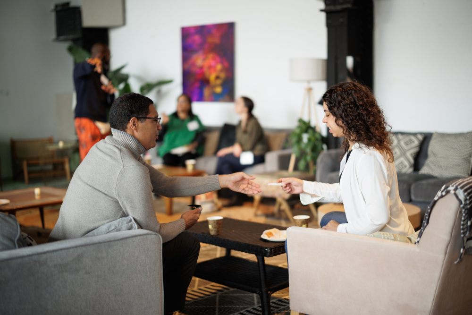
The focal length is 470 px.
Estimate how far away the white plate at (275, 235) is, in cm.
255.5
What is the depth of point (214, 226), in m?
2.686
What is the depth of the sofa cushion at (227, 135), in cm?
634.0
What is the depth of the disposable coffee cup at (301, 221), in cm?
251.4
